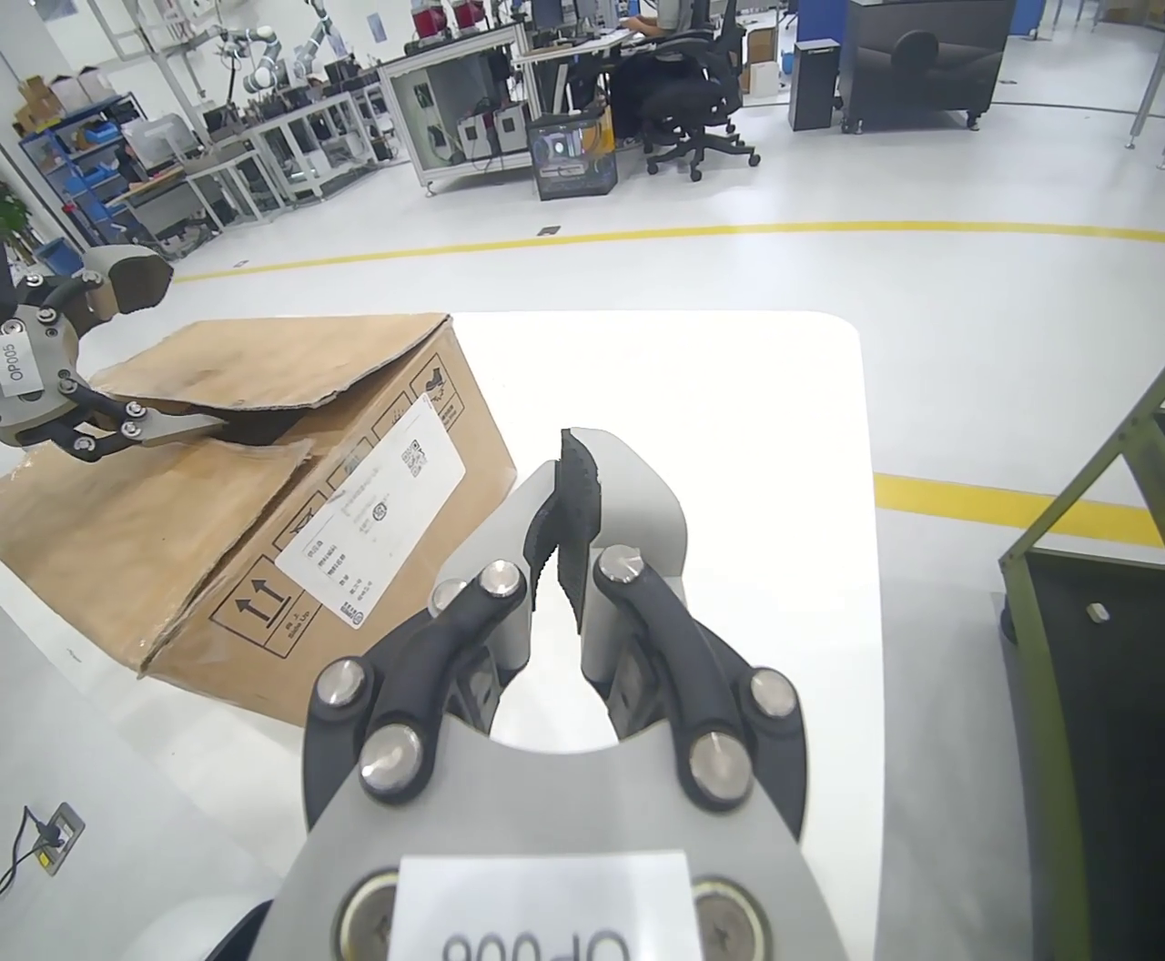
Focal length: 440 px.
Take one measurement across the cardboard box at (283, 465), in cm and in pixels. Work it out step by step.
True size ≈ 22.8 cm
Edge pixels: (110, 654), (421, 315)
Apparent size = √((421 − 110)² + (654 − 315)²) = 460 px
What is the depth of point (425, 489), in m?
0.287
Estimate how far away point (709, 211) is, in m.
2.129
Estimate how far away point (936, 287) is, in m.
1.391
